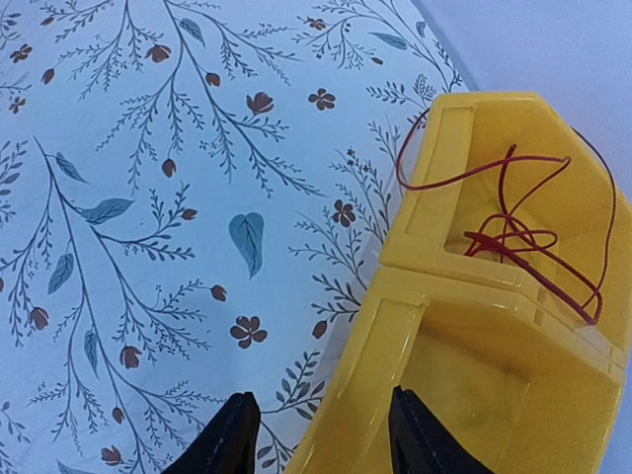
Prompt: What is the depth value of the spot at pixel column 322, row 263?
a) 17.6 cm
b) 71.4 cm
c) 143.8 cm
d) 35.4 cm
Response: a

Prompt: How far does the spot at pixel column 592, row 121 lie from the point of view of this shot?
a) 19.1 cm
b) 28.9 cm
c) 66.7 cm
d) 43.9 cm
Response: a

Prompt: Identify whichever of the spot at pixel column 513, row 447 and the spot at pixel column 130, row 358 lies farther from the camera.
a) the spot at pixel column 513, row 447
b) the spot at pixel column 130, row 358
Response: a

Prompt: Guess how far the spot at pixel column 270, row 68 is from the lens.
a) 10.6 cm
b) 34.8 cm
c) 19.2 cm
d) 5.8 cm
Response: c

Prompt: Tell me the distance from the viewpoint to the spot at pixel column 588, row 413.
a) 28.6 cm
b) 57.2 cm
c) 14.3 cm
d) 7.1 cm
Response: c

